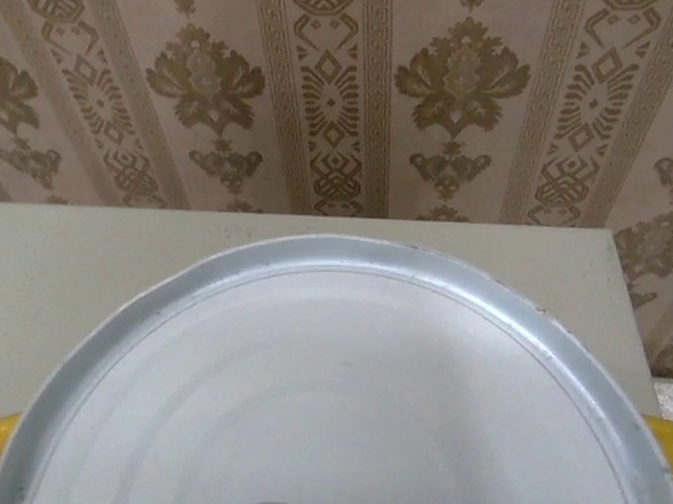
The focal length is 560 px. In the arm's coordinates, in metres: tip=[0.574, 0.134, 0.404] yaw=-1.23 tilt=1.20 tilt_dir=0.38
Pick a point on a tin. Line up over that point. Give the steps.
Tin: at (316, 422)
Where the gripper would land: (312, 433)
Error right in the picture ≈ 0.003 m
Error up in the picture ≈ -0.010 m
Picture right, in the arm's axes = (cos(yaw), sin(yaw)) = (cos(-1.23), sin(-1.23)) = (0.334, -0.942)
Picture up, in the arm's axes = (-sin(yaw), cos(yaw)) = (0.942, 0.334)
Move = error right * picture right + error up * picture up = 0.003 * (0.334, -0.942) + (-0.010) * (0.942, 0.334) = (-0.008, -0.006) m
New position = tip + move = (0.574, 0.134) + (-0.008, -0.006) = (0.566, 0.128) m
Distance to move = sqrt((-0.008)^2 + (-0.006)^2) = 0.010 m
Already lined up (within 0.02 m)? 0.010 < 0.02, so yes
